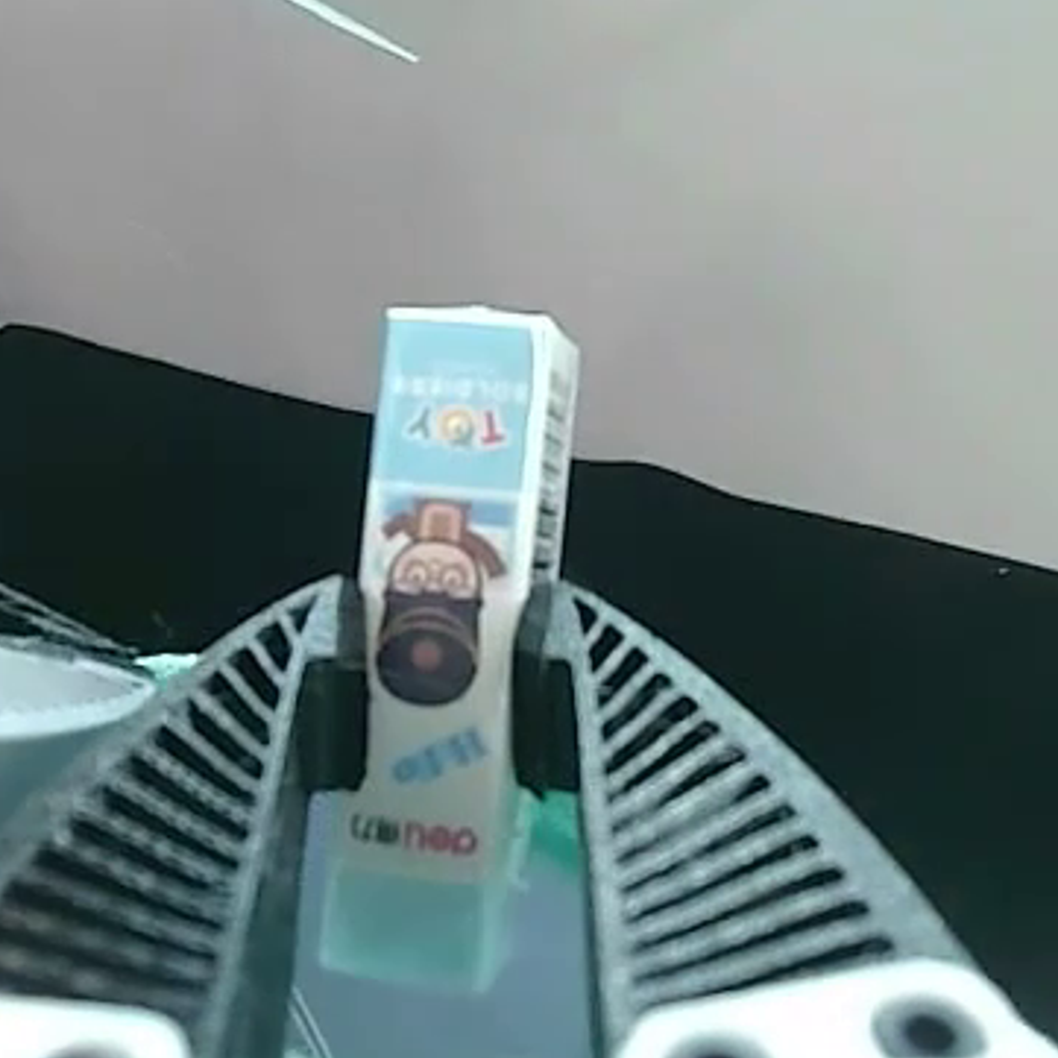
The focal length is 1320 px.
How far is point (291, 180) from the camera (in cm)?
54.9
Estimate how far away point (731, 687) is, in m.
0.425
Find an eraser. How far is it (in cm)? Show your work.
Position in the image: (473, 438)
Endpoints: (412, 980), (487, 310)
Apparent size = √((487 − 412)² + (980 − 310)²) = 674 px
True size ≈ 6.9 cm
Distance from the camera = focal length × true size ÷ apparent size = 1320 × 6.9 ÷ 674 = 13.5 cm
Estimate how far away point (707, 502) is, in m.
0.502
